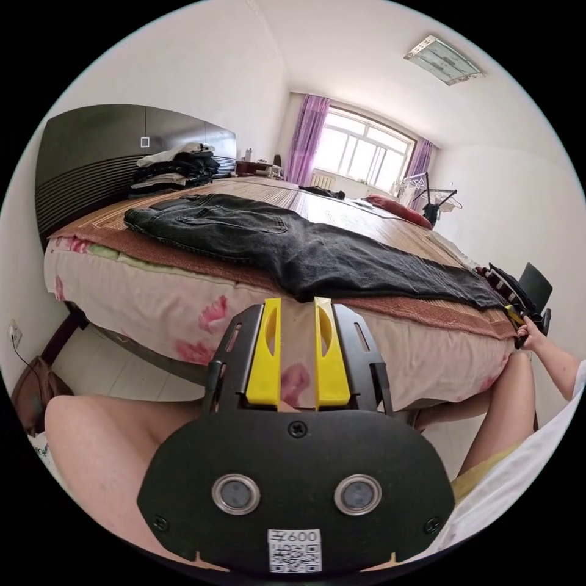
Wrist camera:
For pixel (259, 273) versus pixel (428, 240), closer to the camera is pixel (259, 273).
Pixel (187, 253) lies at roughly 365 millimeters from the camera.
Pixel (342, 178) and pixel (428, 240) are 5589 millimeters apart.
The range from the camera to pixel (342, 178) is 5308 millimeters.
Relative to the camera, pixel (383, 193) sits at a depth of 5243 millimeters.
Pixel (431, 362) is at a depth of 343 millimeters.
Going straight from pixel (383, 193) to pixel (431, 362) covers 7031 millimeters.
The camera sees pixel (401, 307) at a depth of 384 millimeters.
